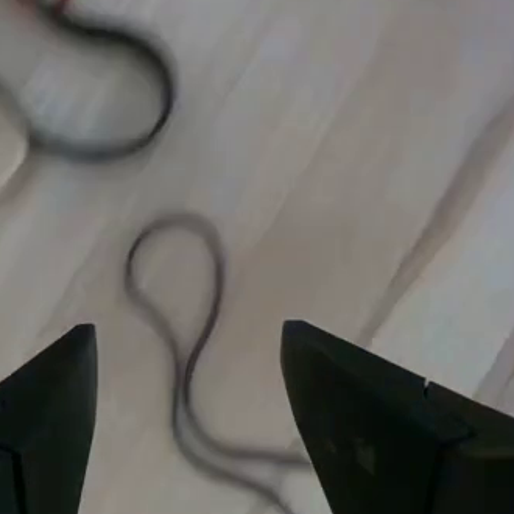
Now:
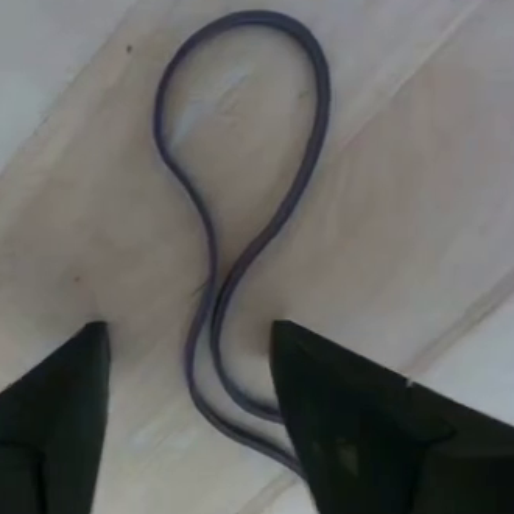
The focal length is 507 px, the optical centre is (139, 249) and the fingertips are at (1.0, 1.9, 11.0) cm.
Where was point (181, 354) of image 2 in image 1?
[170, 420]
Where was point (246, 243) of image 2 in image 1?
[194, 344]
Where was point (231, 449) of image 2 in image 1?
[208, 488]
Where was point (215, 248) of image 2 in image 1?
[176, 348]
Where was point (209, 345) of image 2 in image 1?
[185, 412]
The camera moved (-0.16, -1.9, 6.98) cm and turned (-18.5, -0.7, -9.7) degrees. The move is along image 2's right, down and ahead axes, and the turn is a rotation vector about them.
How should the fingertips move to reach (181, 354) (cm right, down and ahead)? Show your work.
In image 1: (170, 420)
Lens distortion: small
Without the rotation = (170, 420) rotated by (18.5, 0.7, 9.7) degrees = (160, 254)
Parallax in y = 254 - 354 = -100 px
Pixels from centre = 254 - 249 = 5 px
Depth = (focal length * move down - pixels from centre * move ahead) / parallax = (507 * (-1.9) - 5 * 6.98) / (-100) = (-963.3 - 34.9) / (-100) = -998.2 / (-100) = 10.0 cm
Right of the camera = (x - centre x) * depth / focal length = (181 - 139) * 10.0 / 507 = 0.8 cm
Down from the camera = (y - centre y) * depth / focal length = (354 - 249) * 10.0 / 507 = 2.1 cm
From the fingertips = (right, down, depth) - fingertips = (0.8, 2.1, 10.0) - (1.0, 1.9, 11.0) = (-0.2, 0.2, -1.0) cm
Is that point where the fingertips would close? yes
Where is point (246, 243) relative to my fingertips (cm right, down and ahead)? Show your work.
In image 1: (194, 344)
Lens distortion: small
Without the rotation = (194, 344) rotated by (18.5, 0.7, 9.7) degrees = (197, 188)
Parallax in y = 188 - 243 = -55 px
Pixels from centre = 188 - 249 = -61 px
Depth = (focal length * move down - pixels from centre * move ahead) / parallax = (507 * (-1.9) - (-61) * 6.98) / (-55) = (-963.3 - (-425.78)) / (-55) = -537.52 / (-55) = 9.8 cm
Right of the camera = (x - centre x) * depth / focal length = (246 - 139) * 9.8 / 507 = 2.1 cm
Down from the camera = (y - centre y) * depth / focal length = (243 - 249) * 9.8 / 507 = -0.1 cm
From the fingertips = (right, down, depth) - fingertips = (2.1, -0.1, 9.8) - (1.0, 1.9, 11.0) = (1.1, -2.0, -1.2) cm
Is that point where the fingertips would close? no
